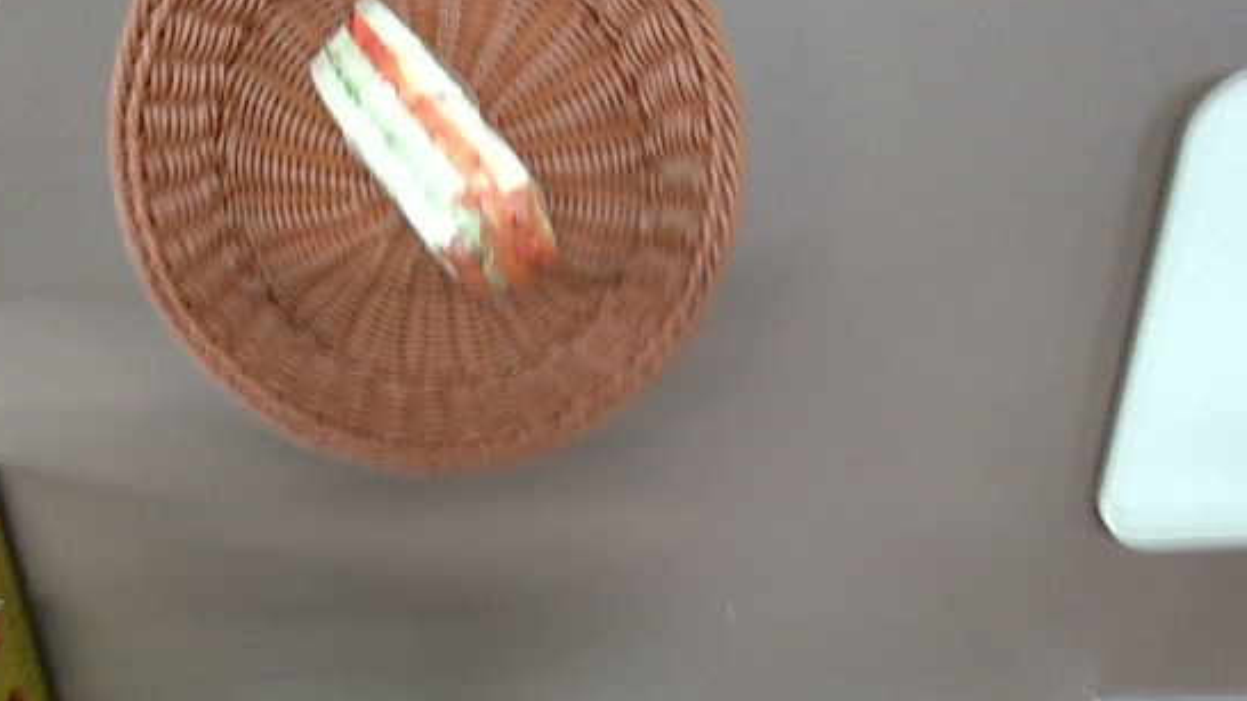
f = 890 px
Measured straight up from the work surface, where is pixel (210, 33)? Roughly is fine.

25 millimetres

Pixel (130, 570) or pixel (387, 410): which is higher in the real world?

pixel (387, 410)

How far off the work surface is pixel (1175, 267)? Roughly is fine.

0 millimetres

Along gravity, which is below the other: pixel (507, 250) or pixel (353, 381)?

pixel (353, 381)

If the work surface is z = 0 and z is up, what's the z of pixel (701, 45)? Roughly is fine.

51 millimetres

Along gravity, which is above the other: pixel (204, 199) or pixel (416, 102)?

pixel (416, 102)

